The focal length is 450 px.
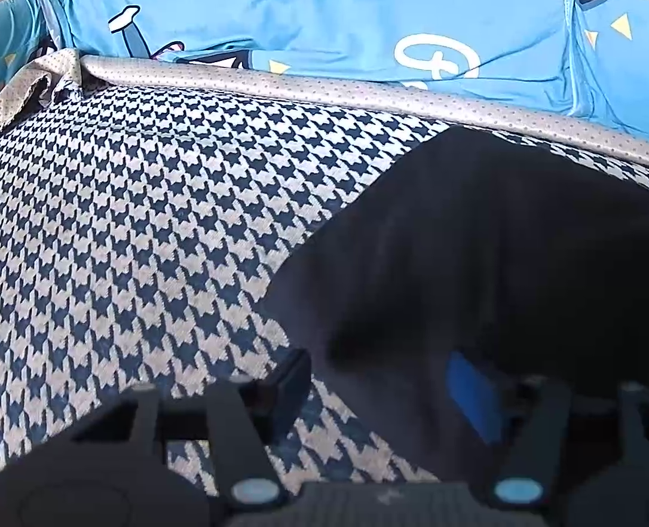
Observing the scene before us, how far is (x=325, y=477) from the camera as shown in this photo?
17.2 cm

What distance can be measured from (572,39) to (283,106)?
0.264m

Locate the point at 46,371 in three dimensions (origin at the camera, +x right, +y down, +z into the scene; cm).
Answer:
(-16.3, 6.2, 21.7)

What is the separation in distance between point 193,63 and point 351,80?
19.1 cm

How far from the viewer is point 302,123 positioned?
367mm

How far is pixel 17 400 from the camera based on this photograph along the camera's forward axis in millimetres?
202

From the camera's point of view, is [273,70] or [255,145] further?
[273,70]

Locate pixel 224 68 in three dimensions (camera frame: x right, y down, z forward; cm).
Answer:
(-11.1, -20.4, 43.4)

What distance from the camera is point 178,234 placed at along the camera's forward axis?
0.946ft

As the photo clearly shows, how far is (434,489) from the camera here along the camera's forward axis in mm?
59

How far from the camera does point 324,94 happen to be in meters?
0.393

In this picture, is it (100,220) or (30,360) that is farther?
(100,220)

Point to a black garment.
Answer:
(545, 262)

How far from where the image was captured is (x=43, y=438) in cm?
18.6

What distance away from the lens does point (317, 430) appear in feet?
0.620

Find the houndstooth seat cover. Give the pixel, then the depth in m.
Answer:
(108, 232), 0.297 m

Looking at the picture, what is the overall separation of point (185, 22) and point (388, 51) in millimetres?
248

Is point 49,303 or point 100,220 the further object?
point 100,220

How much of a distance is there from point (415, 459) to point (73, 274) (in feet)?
0.800
